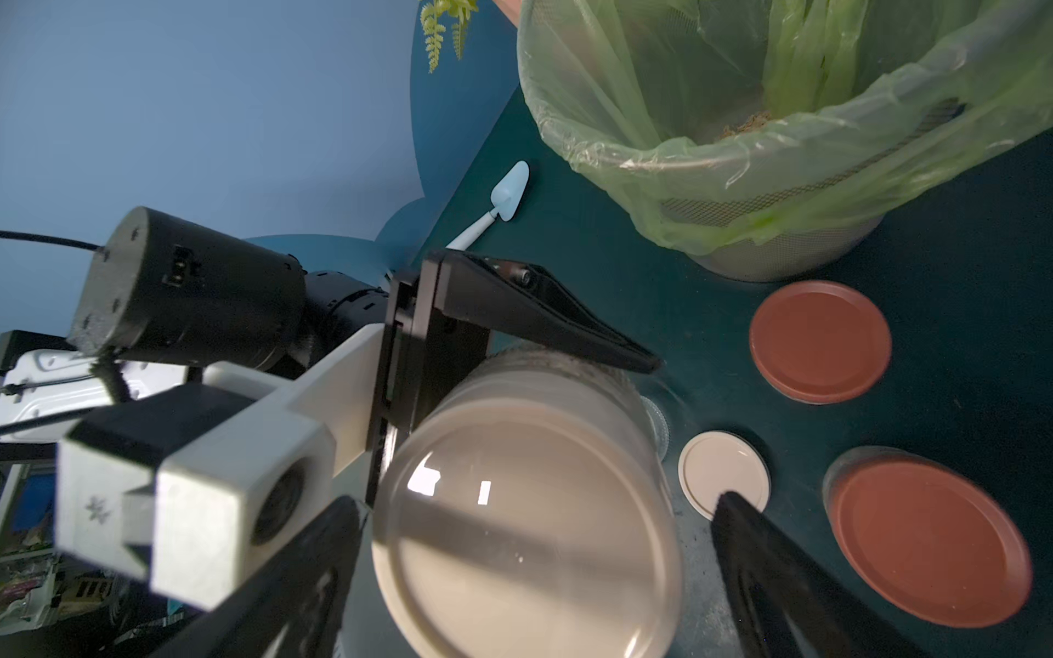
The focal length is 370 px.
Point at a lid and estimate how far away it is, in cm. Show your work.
Location: (820, 339)
Edges: (820, 281), (820, 403)
Size in pixels = 403 - 281 = 122 px
Real size ~ 8.3 cm
Depth = focal length * real size / size in pixels = 370 * 8.3 / 122 = 25.2 cm
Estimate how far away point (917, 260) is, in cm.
32.5
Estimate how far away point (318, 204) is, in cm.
65.0
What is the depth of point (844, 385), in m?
0.253
